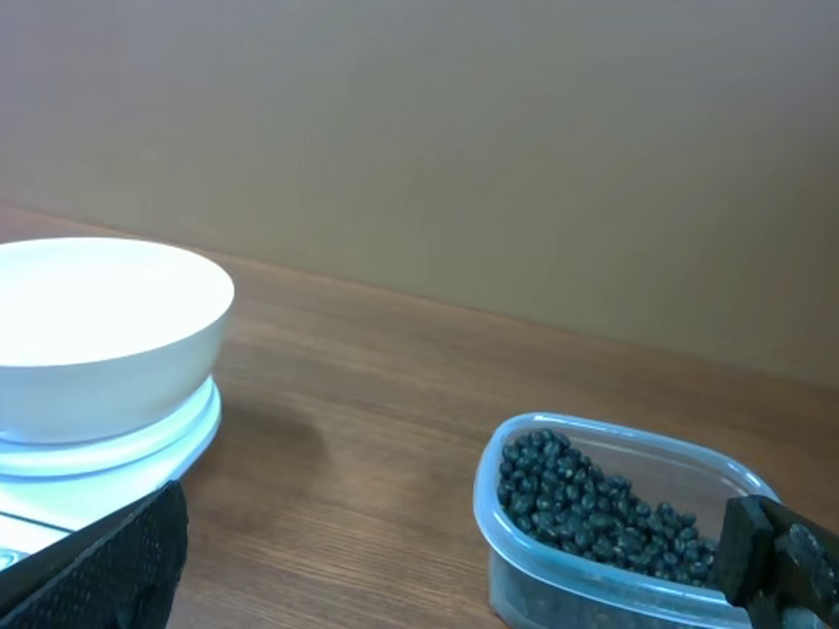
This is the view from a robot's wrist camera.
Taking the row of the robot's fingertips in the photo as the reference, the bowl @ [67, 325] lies above it.
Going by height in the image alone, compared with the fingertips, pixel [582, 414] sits higher.
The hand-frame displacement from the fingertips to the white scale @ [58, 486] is 21.1 cm left, 13.2 cm down and 15.4 cm forward.
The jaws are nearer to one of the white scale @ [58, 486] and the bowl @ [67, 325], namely the white scale.
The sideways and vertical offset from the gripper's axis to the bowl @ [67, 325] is 26.6 cm left and 9.2 cm down.
